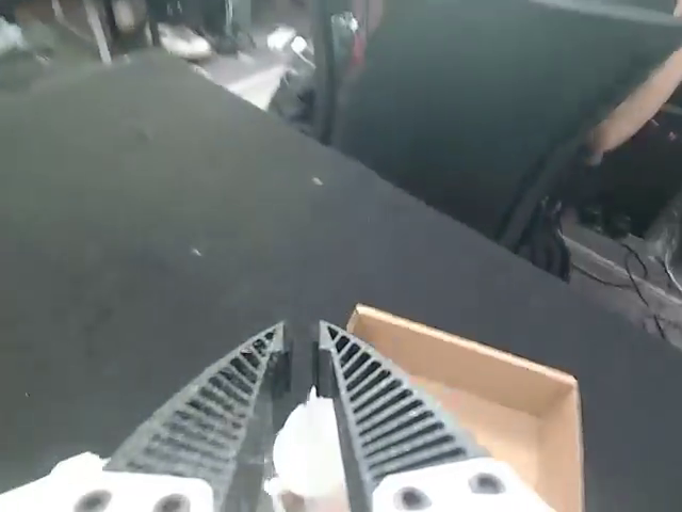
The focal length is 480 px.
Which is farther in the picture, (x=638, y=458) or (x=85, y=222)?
(x=85, y=222)

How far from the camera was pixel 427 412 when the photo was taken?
3.65 inches

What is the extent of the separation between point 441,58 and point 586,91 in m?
0.161

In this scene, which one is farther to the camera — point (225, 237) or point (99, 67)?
point (99, 67)

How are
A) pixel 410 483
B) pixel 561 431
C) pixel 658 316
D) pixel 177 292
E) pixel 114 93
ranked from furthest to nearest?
pixel 658 316 → pixel 114 93 → pixel 177 292 → pixel 561 431 → pixel 410 483

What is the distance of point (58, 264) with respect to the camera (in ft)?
1.261

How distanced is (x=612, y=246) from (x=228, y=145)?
3.992 ft

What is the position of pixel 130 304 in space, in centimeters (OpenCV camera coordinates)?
(-15.4, 4.1, 36.7)

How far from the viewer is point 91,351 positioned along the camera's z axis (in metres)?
0.340

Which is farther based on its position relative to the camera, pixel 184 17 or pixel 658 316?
pixel 184 17

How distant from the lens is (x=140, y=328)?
355mm

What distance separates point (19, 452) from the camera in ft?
0.964

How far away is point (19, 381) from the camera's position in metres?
0.322

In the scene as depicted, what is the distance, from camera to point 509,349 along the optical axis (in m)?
0.373

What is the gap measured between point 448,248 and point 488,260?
0.036 metres

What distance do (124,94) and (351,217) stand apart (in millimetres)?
301

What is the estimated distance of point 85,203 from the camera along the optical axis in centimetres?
42.9

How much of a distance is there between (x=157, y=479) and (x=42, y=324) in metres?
0.331

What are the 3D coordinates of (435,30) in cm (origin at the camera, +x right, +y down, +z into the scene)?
(11.4, -25.0, 55.3)

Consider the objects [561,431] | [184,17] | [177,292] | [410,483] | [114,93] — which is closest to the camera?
[410,483]

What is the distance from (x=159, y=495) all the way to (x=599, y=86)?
0.569 metres

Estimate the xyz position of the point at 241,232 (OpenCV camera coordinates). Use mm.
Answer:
(-82, -16, 423)

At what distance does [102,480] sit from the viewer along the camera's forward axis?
0.074 metres
